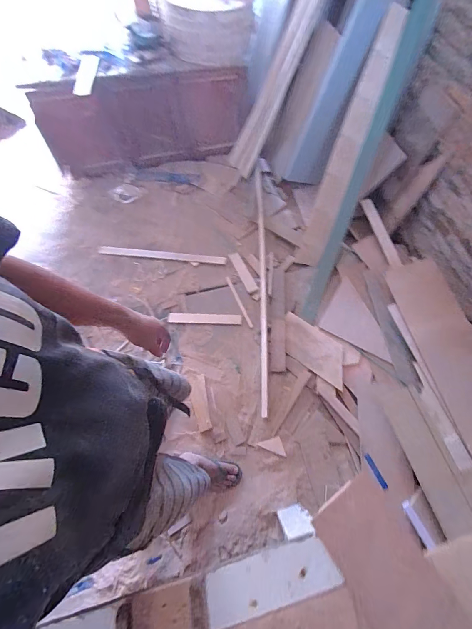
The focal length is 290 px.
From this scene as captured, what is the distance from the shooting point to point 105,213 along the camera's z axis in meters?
1.881

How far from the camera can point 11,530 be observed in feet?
0.639

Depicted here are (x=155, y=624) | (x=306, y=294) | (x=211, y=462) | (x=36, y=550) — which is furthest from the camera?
(x=306, y=294)

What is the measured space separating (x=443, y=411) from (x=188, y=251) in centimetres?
152.0

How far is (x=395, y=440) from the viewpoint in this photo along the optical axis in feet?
3.700

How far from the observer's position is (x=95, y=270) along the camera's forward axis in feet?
5.481

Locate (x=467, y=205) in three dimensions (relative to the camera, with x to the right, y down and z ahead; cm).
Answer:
(104.8, -49.6, 113.6)

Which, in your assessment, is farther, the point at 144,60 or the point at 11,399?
the point at 144,60

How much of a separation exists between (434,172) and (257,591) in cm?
165.0

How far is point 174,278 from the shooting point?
162.4cm

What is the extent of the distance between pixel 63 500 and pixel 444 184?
1.673 meters

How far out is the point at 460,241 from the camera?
3.964 ft

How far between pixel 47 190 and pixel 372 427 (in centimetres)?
223.7

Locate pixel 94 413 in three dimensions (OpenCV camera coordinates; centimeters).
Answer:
(-13.6, 9.7, 30.9)

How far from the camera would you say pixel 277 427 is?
1.264m

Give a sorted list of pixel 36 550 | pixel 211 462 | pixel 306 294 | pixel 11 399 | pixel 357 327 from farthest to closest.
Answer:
pixel 306 294 → pixel 357 327 → pixel 211 462 → pixel 11 399 → pixel 36 550

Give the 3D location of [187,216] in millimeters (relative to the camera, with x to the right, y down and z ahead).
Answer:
(-276, -624, 1824)

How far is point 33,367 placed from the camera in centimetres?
25.0

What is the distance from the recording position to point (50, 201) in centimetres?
186.6

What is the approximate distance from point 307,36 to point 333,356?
1712mm

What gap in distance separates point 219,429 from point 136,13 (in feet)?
6.761

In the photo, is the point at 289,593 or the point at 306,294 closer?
the point at 289,593

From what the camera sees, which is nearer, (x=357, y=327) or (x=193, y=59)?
(x=357, y=327)
